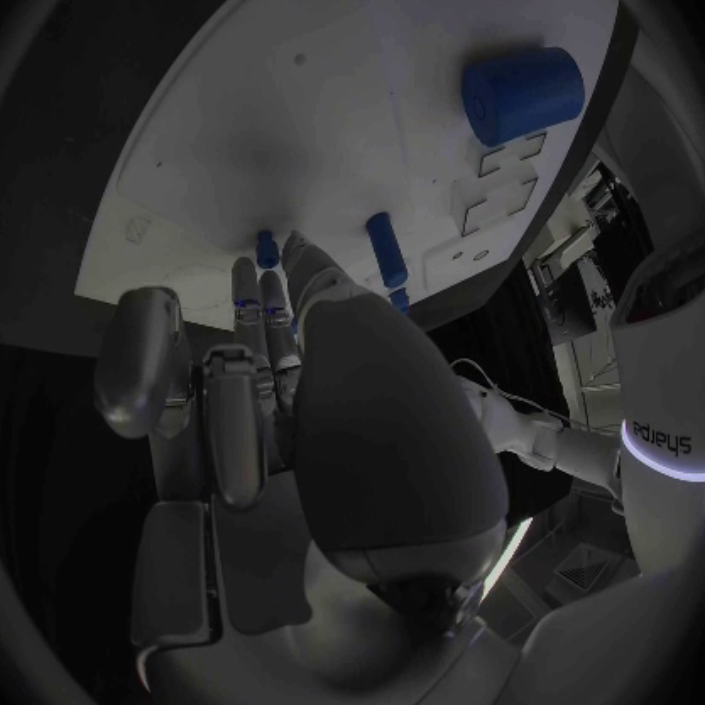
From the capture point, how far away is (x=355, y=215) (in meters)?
0.130

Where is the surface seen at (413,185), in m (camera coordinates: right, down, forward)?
(0.042, -0.086, 0.131)

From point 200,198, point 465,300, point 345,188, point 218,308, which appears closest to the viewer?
point 200,198

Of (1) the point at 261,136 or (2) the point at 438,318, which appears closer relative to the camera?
(1) the point at 261,136

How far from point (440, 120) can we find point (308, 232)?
92mm

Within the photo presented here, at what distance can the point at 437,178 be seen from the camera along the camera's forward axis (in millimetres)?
130

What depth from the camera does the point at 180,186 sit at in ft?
0.216

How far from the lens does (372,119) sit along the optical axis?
0.255 feet

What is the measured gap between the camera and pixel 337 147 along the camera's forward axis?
0.085m

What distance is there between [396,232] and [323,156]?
85mm

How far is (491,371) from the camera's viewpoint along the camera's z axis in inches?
50.82

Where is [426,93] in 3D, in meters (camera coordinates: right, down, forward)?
(0.037, -0.093, 0.074)

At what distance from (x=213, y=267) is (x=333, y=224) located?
0.088 m

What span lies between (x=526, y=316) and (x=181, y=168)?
167.7 cm

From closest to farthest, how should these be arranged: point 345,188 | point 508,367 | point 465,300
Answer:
1. point 345,188
2. point 465,300
3. point 508,367

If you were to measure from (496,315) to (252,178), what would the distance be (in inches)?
60.72

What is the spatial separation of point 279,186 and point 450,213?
0.147 m

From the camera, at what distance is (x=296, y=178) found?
0.300 ft

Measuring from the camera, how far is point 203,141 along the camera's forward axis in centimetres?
5.6

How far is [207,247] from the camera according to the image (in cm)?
11.6

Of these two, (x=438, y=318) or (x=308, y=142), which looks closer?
(x=308, y=142)

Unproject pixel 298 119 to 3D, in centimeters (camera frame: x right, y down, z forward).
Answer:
(-1.9, -7.1, 6.7)

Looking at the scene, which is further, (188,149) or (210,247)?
(210,247)
